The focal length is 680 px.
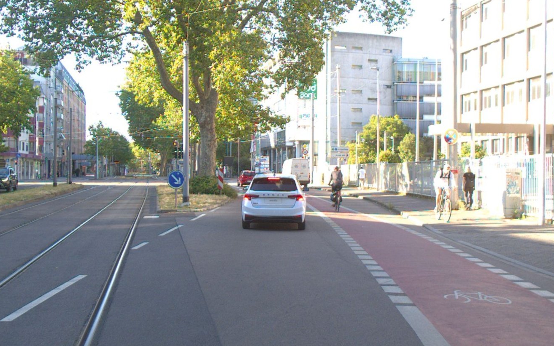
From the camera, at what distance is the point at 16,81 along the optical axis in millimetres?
59136

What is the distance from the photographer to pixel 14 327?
663cm

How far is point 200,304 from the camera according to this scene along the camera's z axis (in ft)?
25.7

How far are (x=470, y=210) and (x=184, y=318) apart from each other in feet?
67.0

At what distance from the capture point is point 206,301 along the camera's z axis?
809 cm

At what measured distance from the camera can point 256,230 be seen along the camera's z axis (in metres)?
17.7

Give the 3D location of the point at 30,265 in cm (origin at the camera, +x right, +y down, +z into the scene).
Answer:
(-398, 143, 1084)

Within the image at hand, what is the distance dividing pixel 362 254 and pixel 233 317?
6.30 m

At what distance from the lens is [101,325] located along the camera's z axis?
6.72 meters

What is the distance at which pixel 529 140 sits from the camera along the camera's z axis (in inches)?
2596

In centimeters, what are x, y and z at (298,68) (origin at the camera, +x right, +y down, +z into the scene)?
(100, -463, 3179)

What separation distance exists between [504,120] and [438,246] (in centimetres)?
6044

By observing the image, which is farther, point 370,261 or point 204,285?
point 370,261

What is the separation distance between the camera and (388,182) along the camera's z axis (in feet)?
159

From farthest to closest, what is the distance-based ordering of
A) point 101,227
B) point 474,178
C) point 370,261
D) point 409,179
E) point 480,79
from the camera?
point 480,79, point 409,179, point 474,178, point 101,227, point 370,261

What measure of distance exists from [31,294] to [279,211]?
377 inches

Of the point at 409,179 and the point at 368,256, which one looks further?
the point at 409,179

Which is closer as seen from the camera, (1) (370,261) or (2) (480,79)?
(1) (370,261)

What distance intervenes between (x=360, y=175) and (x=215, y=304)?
48173 mm

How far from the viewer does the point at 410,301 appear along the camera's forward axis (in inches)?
327

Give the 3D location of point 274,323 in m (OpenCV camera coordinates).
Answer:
(-0.03, 1.47, 6.98)

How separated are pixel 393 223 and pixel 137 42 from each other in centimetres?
2703

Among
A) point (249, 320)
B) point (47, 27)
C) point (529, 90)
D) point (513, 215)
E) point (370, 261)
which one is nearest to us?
point (249, 320)
